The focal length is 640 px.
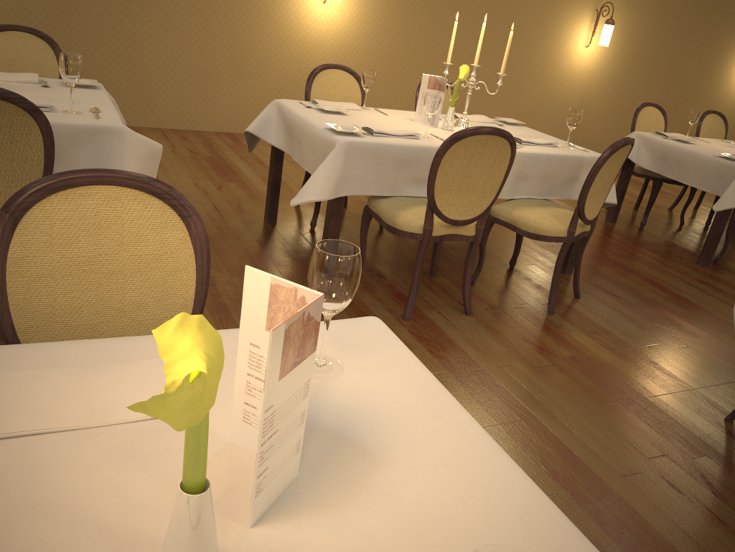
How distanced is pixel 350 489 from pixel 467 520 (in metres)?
0.16

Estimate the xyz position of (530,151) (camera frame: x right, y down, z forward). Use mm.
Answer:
(886, -678, 3468)

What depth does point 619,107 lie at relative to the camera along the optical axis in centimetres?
816

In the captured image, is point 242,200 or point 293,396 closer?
point 293,396

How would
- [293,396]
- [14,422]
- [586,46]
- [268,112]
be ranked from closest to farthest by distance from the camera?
[293,396] → [14,422] → [268,112] → [586,46]

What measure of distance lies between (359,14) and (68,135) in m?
4.40

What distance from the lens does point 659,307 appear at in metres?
3.73

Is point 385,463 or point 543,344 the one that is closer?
point 385,463

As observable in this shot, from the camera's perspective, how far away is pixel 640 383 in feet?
9.35

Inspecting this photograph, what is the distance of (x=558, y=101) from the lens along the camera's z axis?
25.3ft

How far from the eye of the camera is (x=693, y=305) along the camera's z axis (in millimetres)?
3863

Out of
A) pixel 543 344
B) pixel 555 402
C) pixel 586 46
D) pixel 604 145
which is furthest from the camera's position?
pixel 604 145

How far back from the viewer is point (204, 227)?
1.42 m

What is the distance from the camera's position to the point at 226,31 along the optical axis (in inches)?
226

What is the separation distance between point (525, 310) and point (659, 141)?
7.72 ft

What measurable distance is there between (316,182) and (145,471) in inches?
85.1

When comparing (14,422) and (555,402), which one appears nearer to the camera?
(14,422)

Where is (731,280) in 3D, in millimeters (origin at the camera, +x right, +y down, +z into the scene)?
(2530, 32, 4421)

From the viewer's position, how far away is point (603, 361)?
2.98 metres

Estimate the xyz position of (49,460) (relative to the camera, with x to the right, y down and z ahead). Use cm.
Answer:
(-41, 24, 82)

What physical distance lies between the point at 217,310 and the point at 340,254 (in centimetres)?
188

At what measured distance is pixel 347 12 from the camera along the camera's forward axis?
6.14m

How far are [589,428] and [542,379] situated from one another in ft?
1.09
